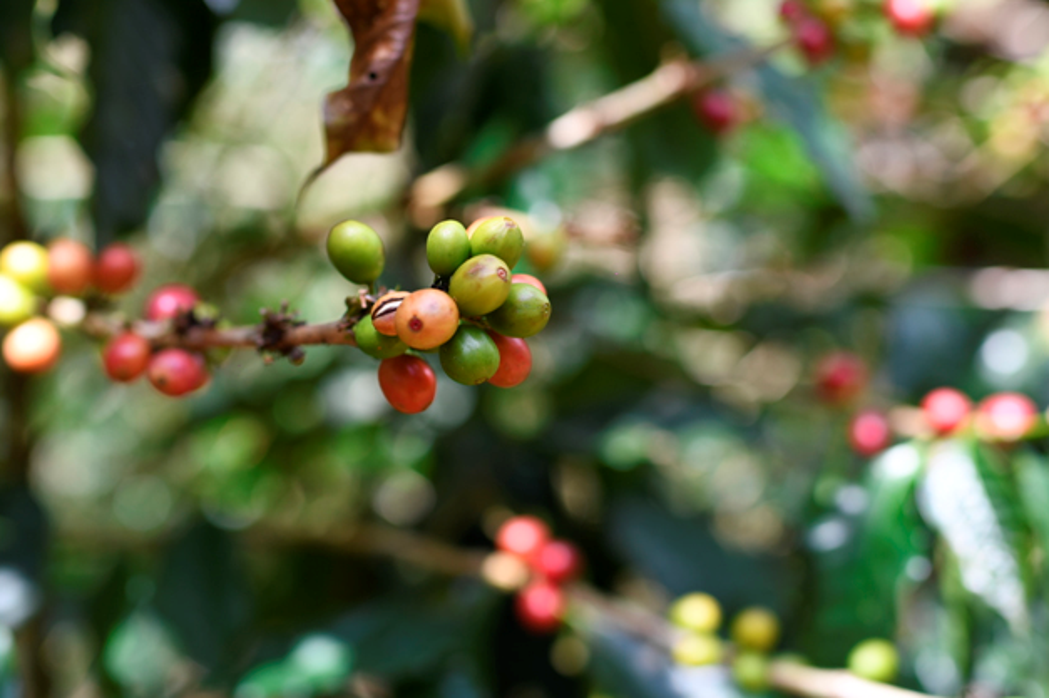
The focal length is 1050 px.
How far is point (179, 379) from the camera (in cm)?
26.9
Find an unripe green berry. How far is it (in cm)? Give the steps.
Location: (521, 312)
Opposite edges: (492, 328), (546, 297)
Span in the image = √((546 - 492)² + (328 - 297)²) = 62 px
Physical span ≈ 1.4 cm
Distance from the camera = focal length × physical span / span in the image = 1050 × 1.4 / 62 = 23.7 cm
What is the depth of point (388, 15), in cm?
26.3
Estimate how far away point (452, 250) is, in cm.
23.0
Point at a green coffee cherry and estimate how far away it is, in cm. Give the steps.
Location: (481, 285)
Opposite edges: (459, 313), (504, 261)
Span in the image = √((504 - 459)² + (313 - 261)²) = 69 px
Physical span ≈ 1.5 cm
Distance from the camera = focal length × physical span / span in the image = 1050 × 1.5 / 69 = 22.8 cm
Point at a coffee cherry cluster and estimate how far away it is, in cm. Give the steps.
Location: (447, 308)
Opposite edges: (352, 310), (549, 318)
Span in the image = √((549 - 352)² + (318 - 310)²) = 197 px
Physical span ≈ 4.3 cm
Distance from the camera = focal length × physical span / span in the image = 1050 × 4.3 / 197 = 22.9 cm
